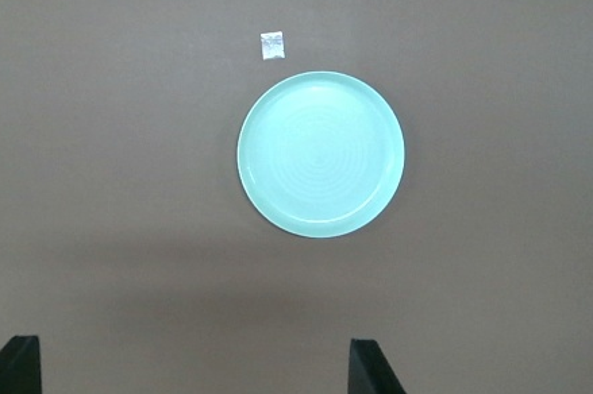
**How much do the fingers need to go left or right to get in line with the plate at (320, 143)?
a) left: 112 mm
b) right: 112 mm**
b) right: 112 mm

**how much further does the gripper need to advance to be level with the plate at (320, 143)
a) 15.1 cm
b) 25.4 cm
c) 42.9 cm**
c) 42.9 cm

